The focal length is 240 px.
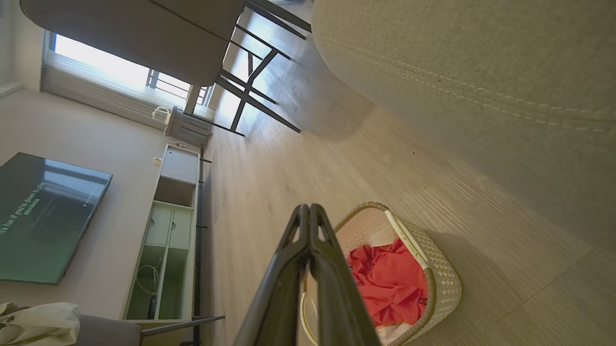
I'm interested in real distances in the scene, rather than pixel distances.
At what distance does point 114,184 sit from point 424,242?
275.0 cm

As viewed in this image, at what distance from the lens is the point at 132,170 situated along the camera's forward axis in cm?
246.3

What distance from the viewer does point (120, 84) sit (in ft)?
9.455

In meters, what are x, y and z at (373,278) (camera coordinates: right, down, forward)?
(0.137, 0.227, 0.492)

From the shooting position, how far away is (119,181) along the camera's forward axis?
7.494ft

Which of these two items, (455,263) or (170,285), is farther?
(170,285)

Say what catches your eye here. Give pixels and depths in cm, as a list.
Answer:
- pale cabinet [164, 240]: 168.9 cm
- wall-mounted screen [44, 216]: 166.1 cm

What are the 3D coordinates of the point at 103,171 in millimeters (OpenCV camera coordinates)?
(-2012, 16, 2290)

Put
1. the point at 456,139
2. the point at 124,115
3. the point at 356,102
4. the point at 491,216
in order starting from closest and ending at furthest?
the point at 456,139
the point at 491,216
the point at 356,102
the point at 124,115

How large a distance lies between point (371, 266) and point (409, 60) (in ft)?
1.445

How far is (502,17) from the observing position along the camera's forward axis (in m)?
0.148

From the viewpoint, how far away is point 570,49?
0.121m

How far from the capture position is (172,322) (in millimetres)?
1406

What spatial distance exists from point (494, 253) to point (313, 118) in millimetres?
808

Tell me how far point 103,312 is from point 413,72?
2121mm

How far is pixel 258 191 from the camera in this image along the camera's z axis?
1.380 meters

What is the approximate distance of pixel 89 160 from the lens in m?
2.323

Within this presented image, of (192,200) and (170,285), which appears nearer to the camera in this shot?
(170,285)
